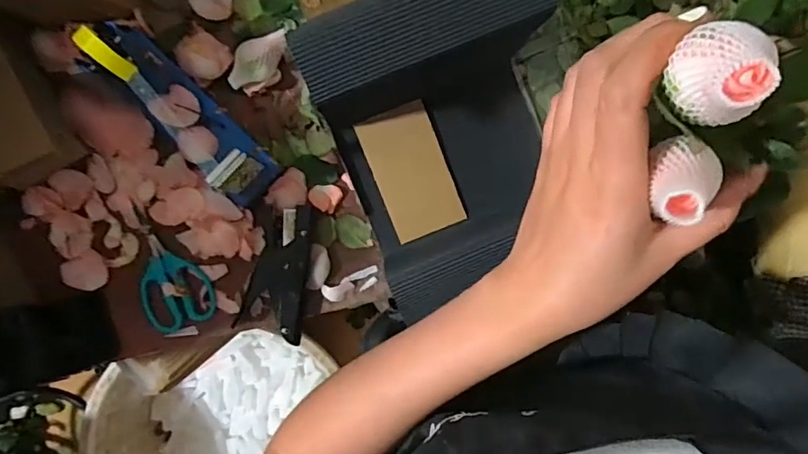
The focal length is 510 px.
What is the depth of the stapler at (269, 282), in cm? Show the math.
Opposite edges: (310, 206), (281, 336)
Real span ≈ 14.7 cm
Span in pixels = √((310 - 281)² + (336 - 206)²) = 133 px
Depth = focal length · real span / span in pixels = 510 · 14.7 / 133 = 56.4 cm
